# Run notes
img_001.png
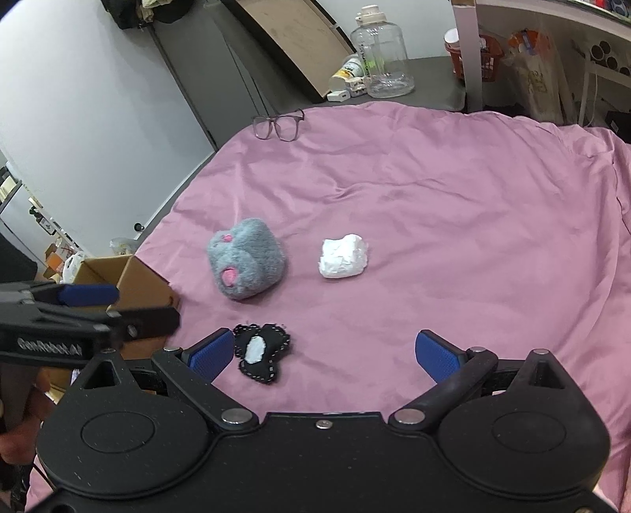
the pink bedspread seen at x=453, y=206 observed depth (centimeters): 30.1
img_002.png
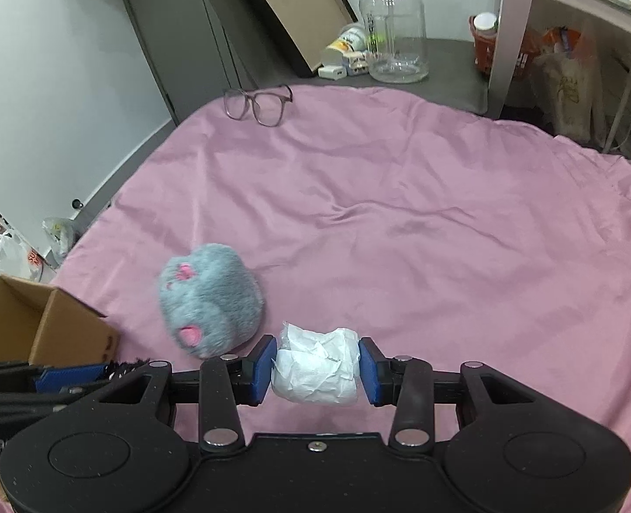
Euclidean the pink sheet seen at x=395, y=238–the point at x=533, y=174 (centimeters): 18.1
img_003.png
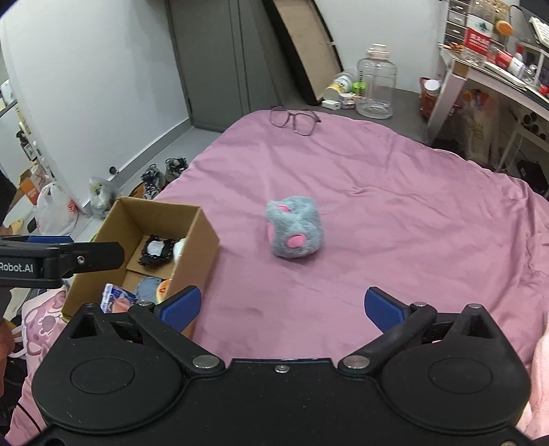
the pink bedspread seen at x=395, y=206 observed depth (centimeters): 40.7
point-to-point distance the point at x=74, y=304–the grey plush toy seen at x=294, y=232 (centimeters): 31.3
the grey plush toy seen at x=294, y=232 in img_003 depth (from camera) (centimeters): 32.0
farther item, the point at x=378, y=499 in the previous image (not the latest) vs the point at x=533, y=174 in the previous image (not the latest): point at x=533, y=174 in the previous image (not the latest)
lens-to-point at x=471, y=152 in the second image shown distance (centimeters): 32.7
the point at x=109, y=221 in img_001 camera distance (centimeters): 115.0
